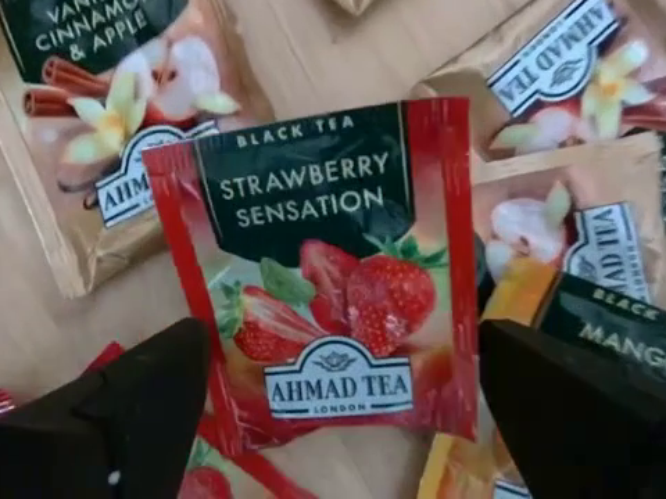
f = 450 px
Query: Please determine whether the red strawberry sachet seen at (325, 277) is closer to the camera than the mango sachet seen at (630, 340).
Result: yep
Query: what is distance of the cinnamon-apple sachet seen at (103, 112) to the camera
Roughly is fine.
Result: 10 cm
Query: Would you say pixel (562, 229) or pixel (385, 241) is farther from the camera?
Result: pixel (562, 229)
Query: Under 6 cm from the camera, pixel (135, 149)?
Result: nope
